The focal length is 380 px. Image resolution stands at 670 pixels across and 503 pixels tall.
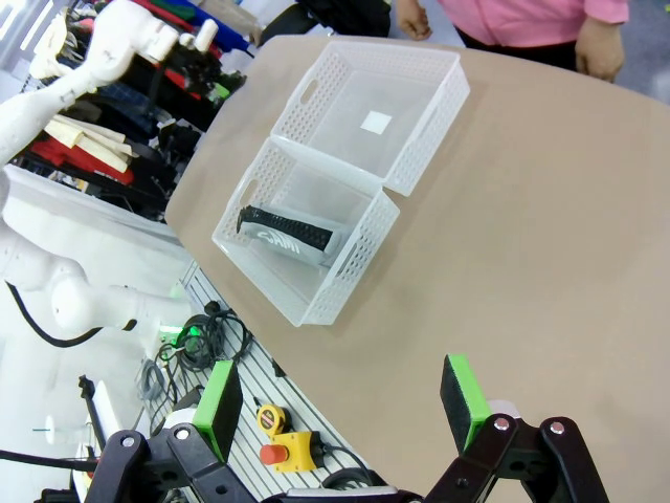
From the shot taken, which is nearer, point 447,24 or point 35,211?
point 35,211

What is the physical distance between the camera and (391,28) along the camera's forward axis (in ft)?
6.558

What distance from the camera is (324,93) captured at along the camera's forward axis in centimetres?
66.5

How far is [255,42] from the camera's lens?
88.10 inches

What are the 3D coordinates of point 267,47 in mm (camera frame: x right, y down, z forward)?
(-188, -585, 932)

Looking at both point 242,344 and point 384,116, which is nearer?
point 384,116

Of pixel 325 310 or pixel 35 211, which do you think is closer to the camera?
pixel 325 310

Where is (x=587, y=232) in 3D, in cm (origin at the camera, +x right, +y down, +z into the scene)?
(28.3, -3.0, 36.1)

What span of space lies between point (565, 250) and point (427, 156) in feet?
0.752

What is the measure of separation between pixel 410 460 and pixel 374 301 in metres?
0.215

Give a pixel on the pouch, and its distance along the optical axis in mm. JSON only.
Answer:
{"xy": [288, 232], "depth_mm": 514}

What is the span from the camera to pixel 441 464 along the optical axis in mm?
389

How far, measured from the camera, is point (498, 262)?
1.379 feet

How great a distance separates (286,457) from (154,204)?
2.359 metres

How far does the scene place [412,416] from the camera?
1.410 feet

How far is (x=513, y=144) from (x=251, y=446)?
2.493ft

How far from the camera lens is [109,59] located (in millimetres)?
582

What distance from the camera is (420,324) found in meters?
0.461
